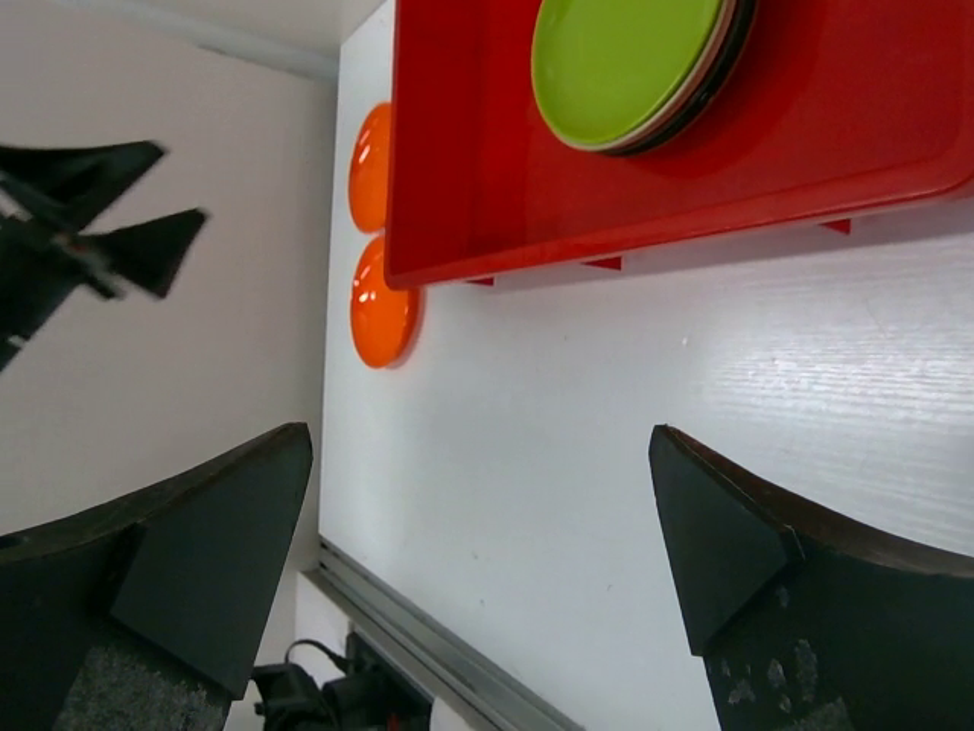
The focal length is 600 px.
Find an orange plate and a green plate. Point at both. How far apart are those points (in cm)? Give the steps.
Orange plate: at (370, 156), depth ~ 71.7 cm
Green plate: at (611, 60), depth ~ 36.4 cm
Difference across the image ~ 23.3 cm
Depth difference = 71.7 - 36.4 = 35.3 cm
Straight-line distance = sqrt(difference across the image**2 + depth difference**2) = sqrt(23.3**2 + 35.3**2) = 42.3 cm
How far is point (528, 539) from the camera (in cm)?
47.7
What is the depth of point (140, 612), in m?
0.08
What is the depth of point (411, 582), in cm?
62.9
